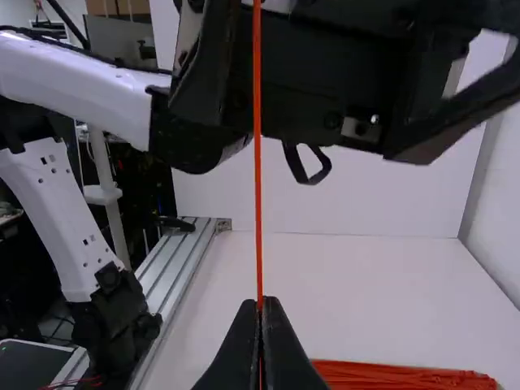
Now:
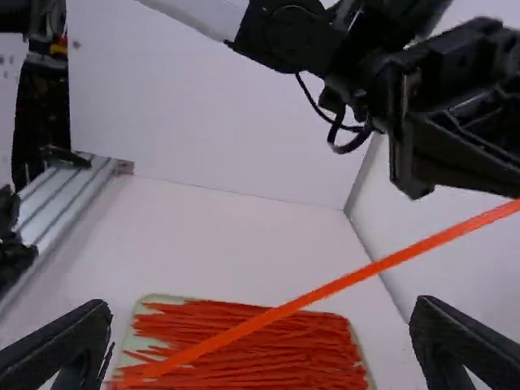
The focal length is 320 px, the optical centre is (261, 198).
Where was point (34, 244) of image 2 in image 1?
[158, 311]
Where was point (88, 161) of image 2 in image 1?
[193, 224]
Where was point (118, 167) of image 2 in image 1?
[218, 226]
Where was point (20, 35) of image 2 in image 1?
moved
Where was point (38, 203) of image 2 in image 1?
[157, 271]
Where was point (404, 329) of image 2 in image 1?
out of view
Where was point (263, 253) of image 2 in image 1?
[373, 299]
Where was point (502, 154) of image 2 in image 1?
moved
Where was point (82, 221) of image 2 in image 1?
[194, 283]
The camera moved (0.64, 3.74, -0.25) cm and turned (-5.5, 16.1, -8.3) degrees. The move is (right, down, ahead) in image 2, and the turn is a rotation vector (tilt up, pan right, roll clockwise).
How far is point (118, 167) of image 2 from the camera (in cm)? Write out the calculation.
Same point in image 1: (218, 226)
Lens distortion: small
With the camera's turn undone = (218, 226) rotated by (5.5, -16.1, 8.3) degrees = (119, 182)
Parallax in y = 182 - 167 = 15 px
Pixels from centre = 182 - 198 = -16 px
Depth = (focal length * move down - pixels from centre * move ahead) / parallax = (320 * 3.74 - (-16) * (-0.25)) / 15 = (1196.8 - 4) / 15 = 1192.8 / 15 = 79.5 cm
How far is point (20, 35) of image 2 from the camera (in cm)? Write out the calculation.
Same point in image 1: it moved, so can't triangulate
Depth: about 28.2 cm
